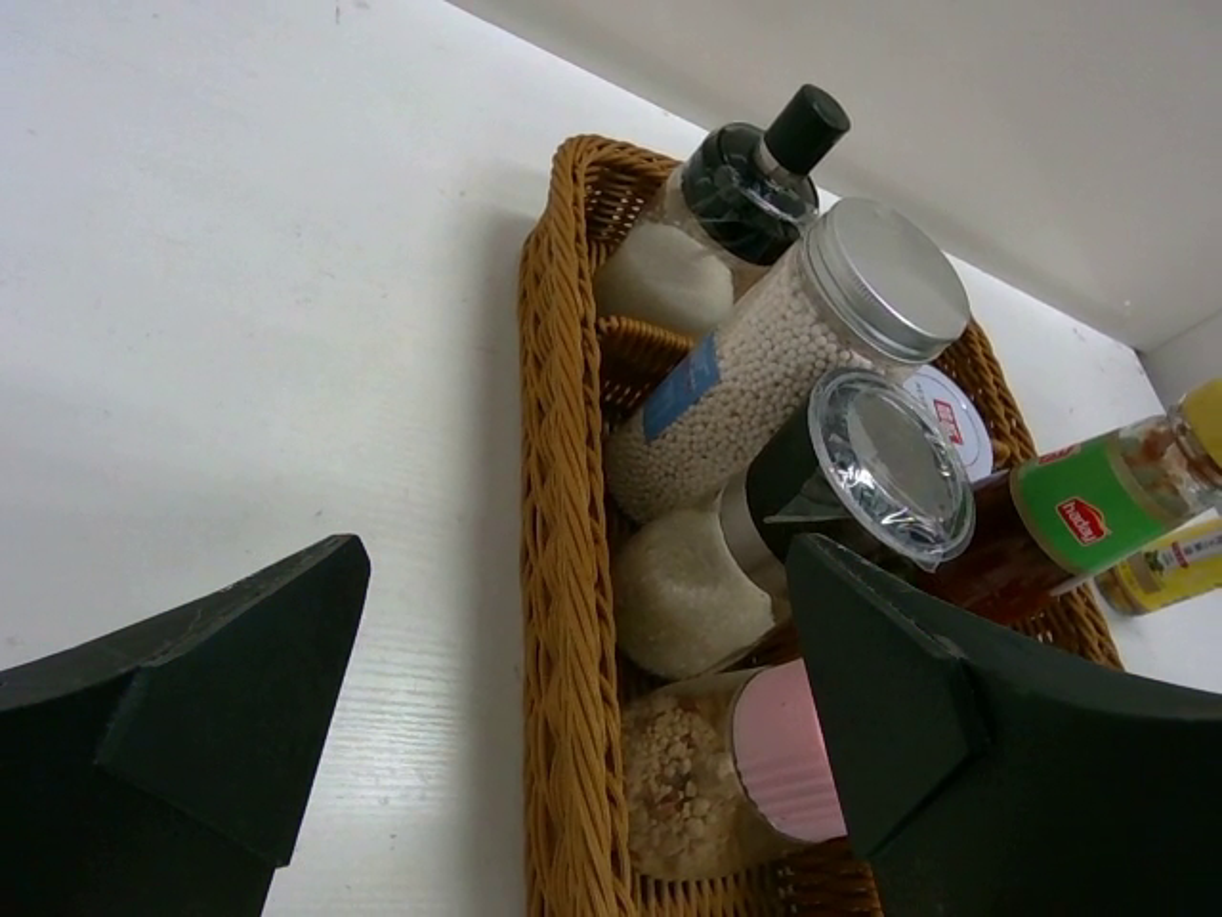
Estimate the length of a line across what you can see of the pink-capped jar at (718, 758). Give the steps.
Actual size ~ 5.6 cm
Edge pixels: (700, 679), (743, 867)
Size in the image = sqrt((743 - 700)**2 + (867 - 679)**2) = 193 px
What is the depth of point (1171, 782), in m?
0.049
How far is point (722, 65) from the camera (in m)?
0.542
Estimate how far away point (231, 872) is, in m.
0.098
